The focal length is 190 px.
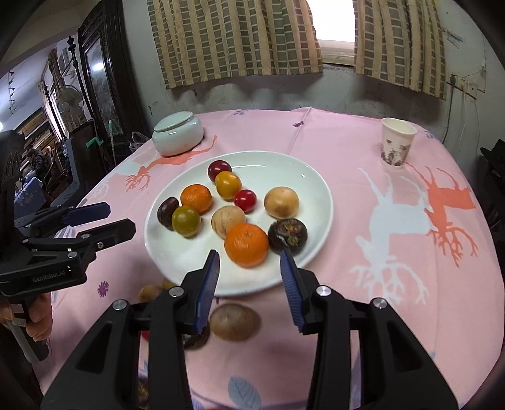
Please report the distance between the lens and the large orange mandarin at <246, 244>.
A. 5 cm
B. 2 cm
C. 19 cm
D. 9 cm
C. 19 cm

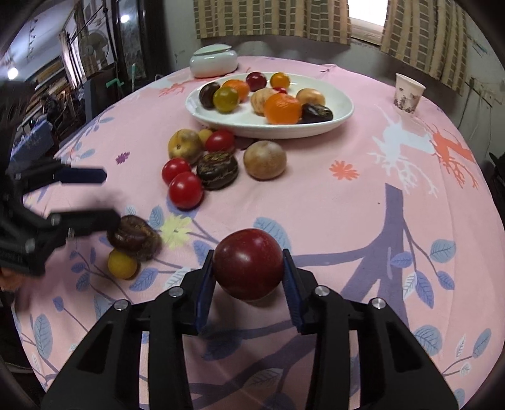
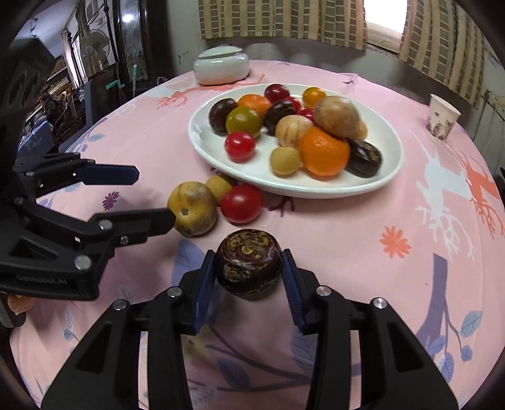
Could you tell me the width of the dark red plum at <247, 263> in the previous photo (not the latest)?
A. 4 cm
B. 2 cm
A. 4 cm

